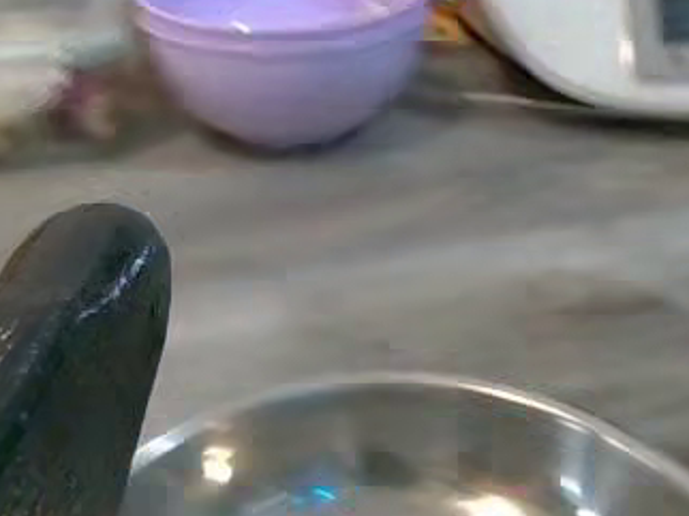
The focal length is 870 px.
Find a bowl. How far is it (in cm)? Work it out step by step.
Pixel: (287, 39)
Opposite edges: (150, 43), (420, 43)
Span in pixels = 420 - 150 = 270 px
Actual span ≈ 12.3 cm
Distance from the camera = focal length × actual span / span in pixels = 870 × 12.3 / 270 = 39.6 cm
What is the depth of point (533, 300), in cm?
31.4
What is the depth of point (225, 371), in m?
0.275
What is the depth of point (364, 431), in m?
0.218
